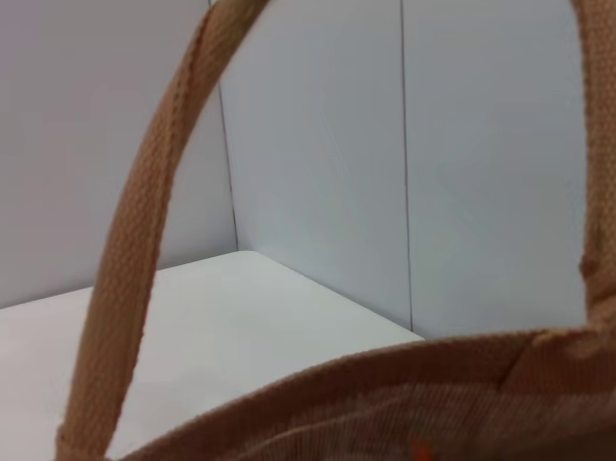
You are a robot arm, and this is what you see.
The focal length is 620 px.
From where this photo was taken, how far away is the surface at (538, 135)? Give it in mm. 429 mm.
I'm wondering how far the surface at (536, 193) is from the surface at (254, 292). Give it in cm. 41.4 cm.
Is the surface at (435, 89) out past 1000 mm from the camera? Nope.
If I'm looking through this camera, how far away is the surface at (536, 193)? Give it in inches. 17.3 in.
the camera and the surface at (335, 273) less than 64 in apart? Yep.
